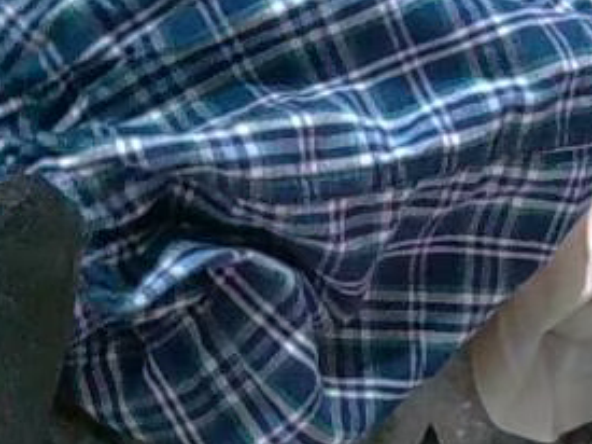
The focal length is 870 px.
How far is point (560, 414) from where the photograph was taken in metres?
0.274

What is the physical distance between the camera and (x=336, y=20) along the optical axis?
0.655 feet

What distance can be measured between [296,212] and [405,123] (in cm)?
3.3

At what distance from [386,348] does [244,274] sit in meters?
0.055

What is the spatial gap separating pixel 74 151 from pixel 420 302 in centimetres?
10.2

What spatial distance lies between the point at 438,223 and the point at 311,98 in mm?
50

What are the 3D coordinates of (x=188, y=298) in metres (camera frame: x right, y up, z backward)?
(-0.025, -0.018, -0.211)

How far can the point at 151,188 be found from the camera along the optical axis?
199mm

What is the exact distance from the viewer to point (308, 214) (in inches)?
7.99

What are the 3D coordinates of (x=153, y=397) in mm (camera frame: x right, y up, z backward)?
(-35, -44, -221)

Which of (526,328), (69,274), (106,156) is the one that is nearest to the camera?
(69,274)

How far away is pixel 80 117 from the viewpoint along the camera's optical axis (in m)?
0.203

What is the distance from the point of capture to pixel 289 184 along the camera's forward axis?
0.650 ft

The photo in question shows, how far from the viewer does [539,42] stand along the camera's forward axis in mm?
207

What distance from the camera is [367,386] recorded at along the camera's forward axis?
0.242 m

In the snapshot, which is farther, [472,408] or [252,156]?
[472,408]

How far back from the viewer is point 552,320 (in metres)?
0.256

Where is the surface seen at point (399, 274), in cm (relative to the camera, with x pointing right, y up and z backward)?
(2.8, -1.4, -23.8)

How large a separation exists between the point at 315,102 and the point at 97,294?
0.067m

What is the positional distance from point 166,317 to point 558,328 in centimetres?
11.9

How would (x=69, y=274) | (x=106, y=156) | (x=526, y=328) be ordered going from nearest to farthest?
1. (x=69, y=274)
2. (x=106, y=156)
3. (x=526, y=328)

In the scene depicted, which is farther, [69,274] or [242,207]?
[242,207]

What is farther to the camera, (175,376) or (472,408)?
(472,408)
